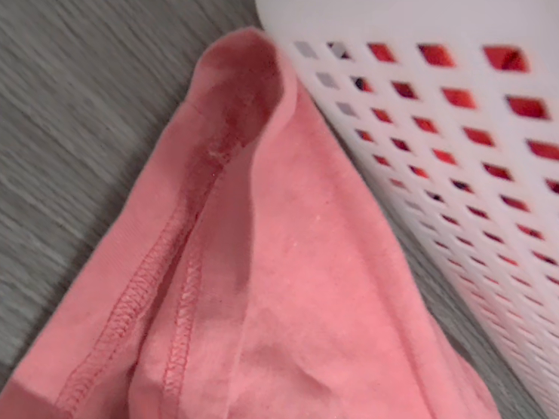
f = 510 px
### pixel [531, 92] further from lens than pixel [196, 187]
Nope

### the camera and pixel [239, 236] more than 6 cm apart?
Yep

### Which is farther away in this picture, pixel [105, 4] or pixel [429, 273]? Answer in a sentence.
From the camera's viewpoint, the farther of pixel [105, 4] and pixel [429, 273] is pixel [429, 273].

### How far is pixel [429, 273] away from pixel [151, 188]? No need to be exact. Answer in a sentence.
Taking depth into account, pixel [429, 273] and pixel [151, 188] are 12 cm apart.

